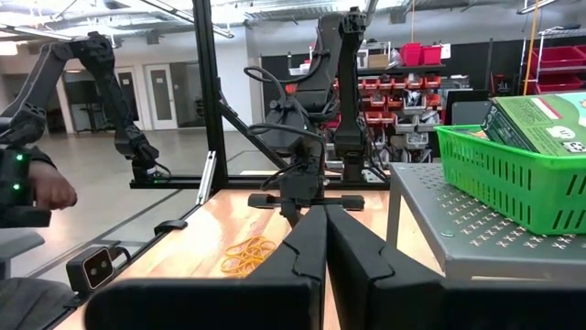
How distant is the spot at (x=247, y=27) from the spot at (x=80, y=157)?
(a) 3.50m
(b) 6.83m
(a)
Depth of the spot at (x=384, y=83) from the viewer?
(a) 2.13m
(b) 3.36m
(a)
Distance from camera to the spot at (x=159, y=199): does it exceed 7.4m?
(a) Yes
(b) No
(b)
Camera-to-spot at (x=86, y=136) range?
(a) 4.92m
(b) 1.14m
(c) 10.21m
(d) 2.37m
(a)
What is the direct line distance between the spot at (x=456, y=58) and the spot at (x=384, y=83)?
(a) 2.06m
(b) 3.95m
(a)
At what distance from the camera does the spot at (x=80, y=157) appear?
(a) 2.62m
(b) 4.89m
(b)
